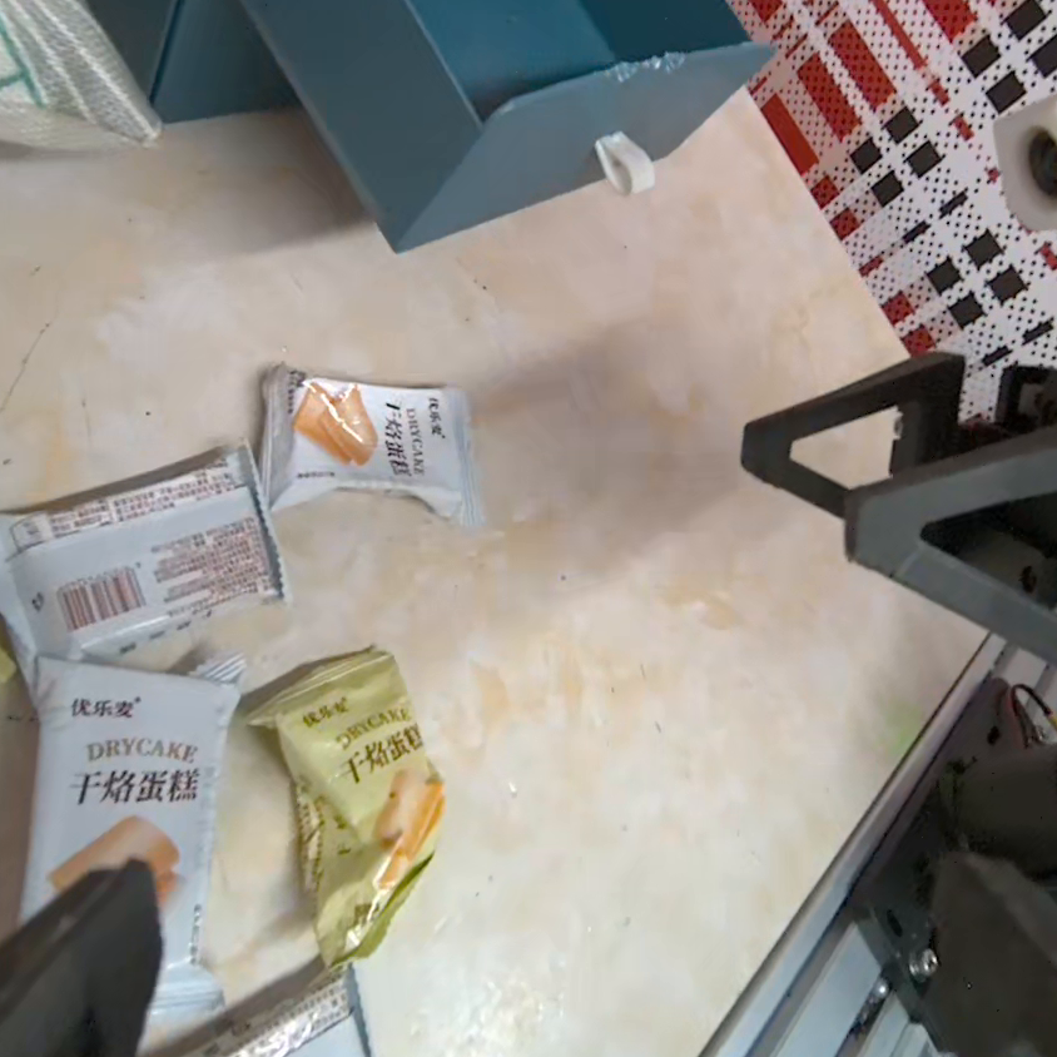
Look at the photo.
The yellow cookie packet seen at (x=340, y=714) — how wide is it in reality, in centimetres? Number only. 4.5
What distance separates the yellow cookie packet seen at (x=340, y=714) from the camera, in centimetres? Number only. 25.3
